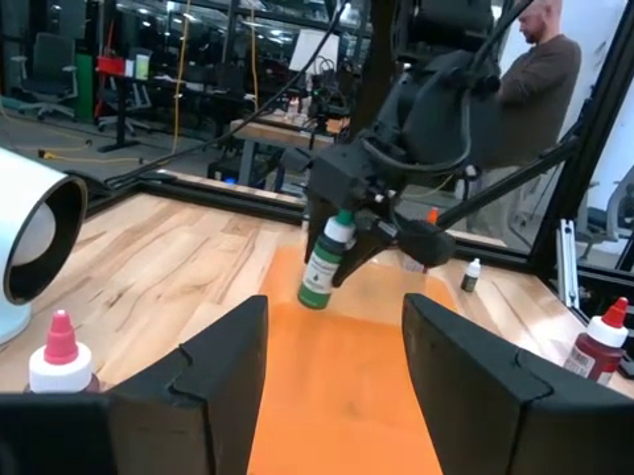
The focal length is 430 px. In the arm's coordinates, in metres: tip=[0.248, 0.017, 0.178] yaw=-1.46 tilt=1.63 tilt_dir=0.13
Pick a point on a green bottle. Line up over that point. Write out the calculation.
Green bottle: at (328, 264)
Spot straight below the gripper: below the picture
Gap right in the picture ≈ 0.031 m
Gap up in the picture ≈ 0.295 m
Picture right, in the arm's axes = (cos(yaw), sin(yaw)) = (cos(-1.46), sin(-1.46)) = (0.111, -0.994)
Picture up, in the arm's axes = (-sin(yaw), cos(yaw)) = (0.994, 0.111)
Move = gap right × picture right + gap up × picture up = 0.031 × (0.111, -0.994) + 0.295 × (0.994, 0.111) = (0.297, 0.002) m
Goal = tip + move = (0.248, 0.017) + (0.297, 0.002) = (0.545, 0.019) m
Distance to move = √(0.297² + 0.002²) = 0.297 m
Lined up already (within 0.02 m)? 0.297 ≥ 0.02, so no
